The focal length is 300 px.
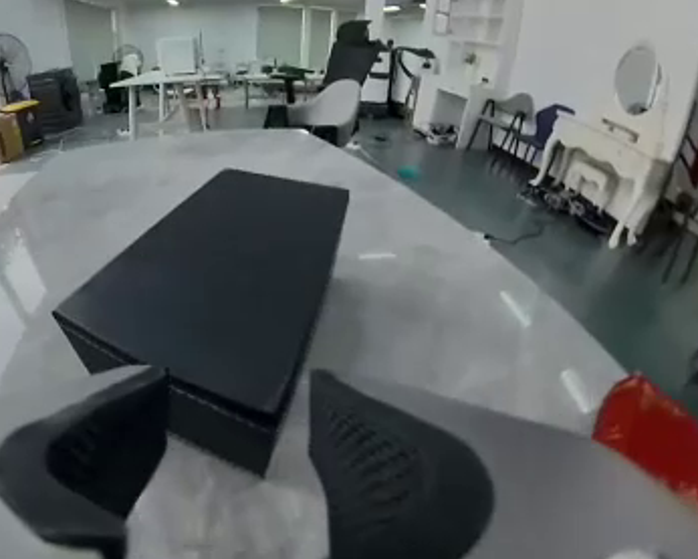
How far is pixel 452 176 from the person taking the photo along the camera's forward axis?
281.6 cm

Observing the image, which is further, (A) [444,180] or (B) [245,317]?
(A) [444,180]

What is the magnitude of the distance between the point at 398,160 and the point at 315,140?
2.456 meters

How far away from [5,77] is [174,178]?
13.930ft

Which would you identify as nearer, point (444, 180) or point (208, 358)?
point (208, 358)

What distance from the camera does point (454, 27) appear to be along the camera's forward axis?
336.0cm

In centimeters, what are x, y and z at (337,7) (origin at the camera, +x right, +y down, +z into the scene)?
(21.3, -555.1, 494.1)

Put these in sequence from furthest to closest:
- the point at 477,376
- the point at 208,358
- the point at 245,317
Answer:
1. the point at 477,376
2. the point at 245,317
3. the point at 208,358

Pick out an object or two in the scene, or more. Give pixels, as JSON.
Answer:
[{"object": "red blob", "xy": [670, 455]}]

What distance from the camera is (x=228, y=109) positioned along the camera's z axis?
4.017 meters

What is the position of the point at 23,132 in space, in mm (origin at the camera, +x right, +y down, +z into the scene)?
(-3463, -1531, 1767)

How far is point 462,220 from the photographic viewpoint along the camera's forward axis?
217.7 centimetres

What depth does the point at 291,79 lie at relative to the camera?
75.98 inches

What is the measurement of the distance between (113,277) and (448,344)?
0.279 metres

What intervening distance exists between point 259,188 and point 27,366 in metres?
0.256

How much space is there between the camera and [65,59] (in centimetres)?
276.9

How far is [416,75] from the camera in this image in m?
3.902

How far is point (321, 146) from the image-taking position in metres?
0.658
